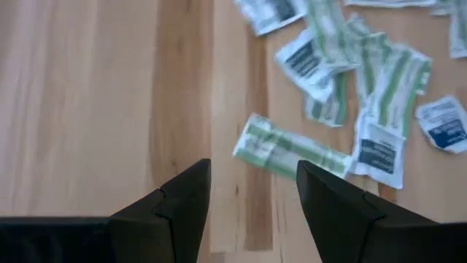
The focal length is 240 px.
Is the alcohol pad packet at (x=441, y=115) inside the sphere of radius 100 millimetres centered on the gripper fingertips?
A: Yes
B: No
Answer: B: No
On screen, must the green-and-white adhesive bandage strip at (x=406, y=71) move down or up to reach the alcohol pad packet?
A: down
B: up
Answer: A: down
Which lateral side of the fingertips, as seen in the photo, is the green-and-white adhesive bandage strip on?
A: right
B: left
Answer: A: right
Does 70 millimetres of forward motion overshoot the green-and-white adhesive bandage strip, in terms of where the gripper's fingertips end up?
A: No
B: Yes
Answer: A: No
